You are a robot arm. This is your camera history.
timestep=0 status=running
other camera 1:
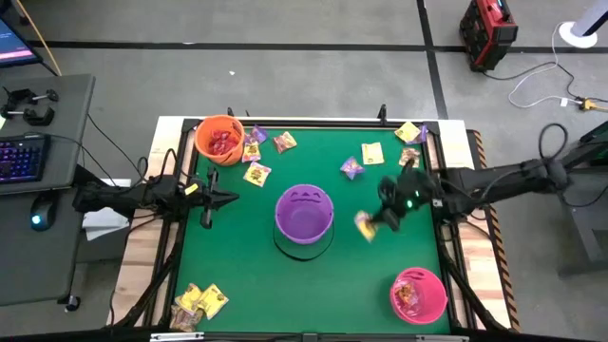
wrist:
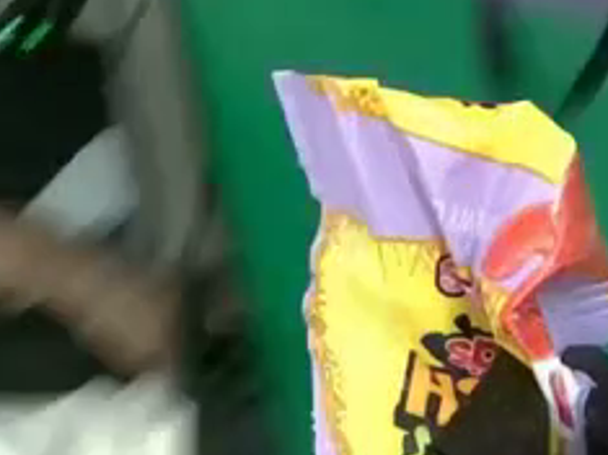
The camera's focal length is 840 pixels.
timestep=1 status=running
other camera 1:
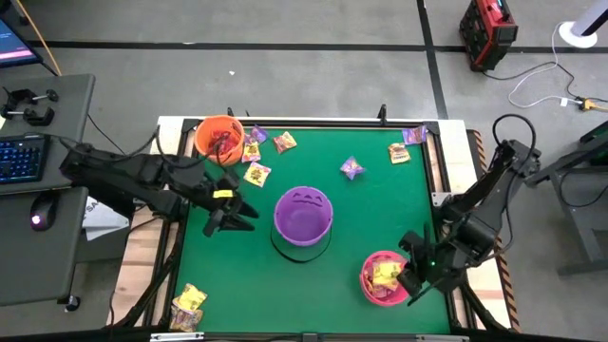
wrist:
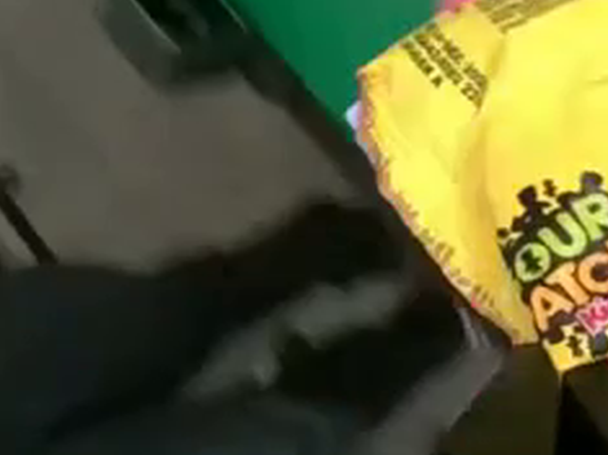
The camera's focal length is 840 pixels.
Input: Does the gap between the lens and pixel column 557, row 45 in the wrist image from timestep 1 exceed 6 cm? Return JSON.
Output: {"result": true}
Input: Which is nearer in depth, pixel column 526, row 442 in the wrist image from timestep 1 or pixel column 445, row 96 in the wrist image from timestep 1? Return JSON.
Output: {"result": "pixel column 526, row 442 in the wrist image from timestep 1"}
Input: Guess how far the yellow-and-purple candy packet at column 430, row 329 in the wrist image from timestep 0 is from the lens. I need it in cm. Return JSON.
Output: {"result_cm": 11.1}
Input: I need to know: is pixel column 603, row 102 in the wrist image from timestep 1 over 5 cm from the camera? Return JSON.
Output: {"result": true}
